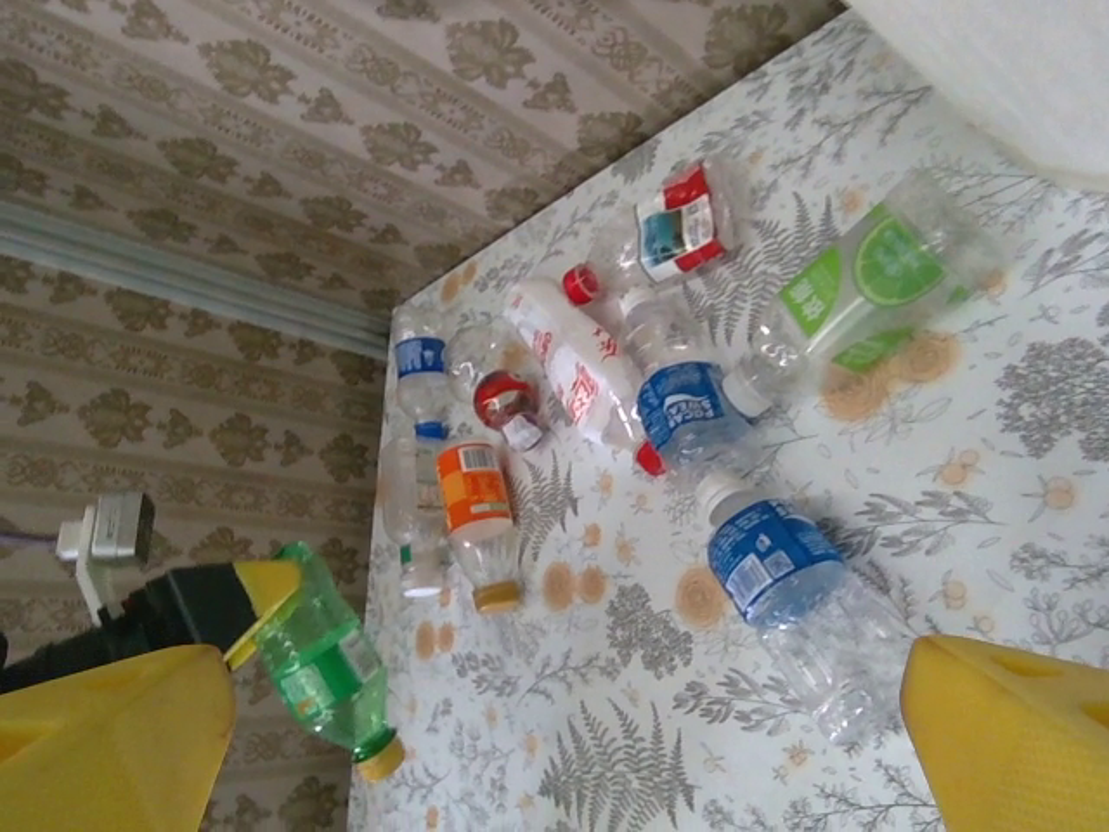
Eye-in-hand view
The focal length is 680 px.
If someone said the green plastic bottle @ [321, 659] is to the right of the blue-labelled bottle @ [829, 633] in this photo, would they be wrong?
yes
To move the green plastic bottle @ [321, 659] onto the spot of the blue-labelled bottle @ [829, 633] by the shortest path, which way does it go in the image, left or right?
right
